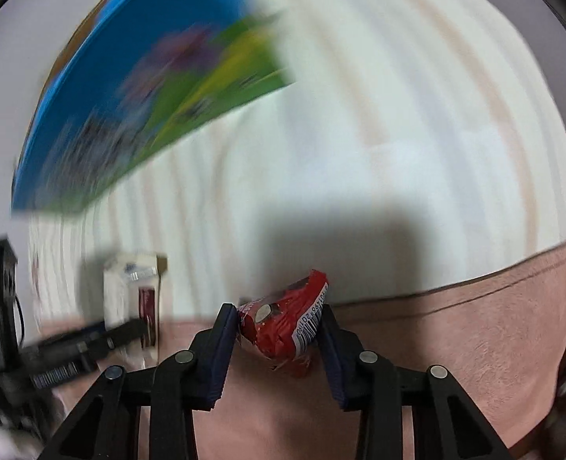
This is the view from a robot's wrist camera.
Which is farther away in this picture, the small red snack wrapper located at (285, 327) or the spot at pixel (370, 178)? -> the spot at pixel (370, 178)
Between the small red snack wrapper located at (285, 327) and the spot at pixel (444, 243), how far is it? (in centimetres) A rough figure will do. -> 9 centimetres
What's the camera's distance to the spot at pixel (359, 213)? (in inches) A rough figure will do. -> 5 inches
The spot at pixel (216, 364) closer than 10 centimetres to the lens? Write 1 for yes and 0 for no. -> 1
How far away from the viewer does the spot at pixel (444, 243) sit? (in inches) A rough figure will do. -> 4 inches
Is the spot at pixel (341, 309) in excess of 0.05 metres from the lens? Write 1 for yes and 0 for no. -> 1
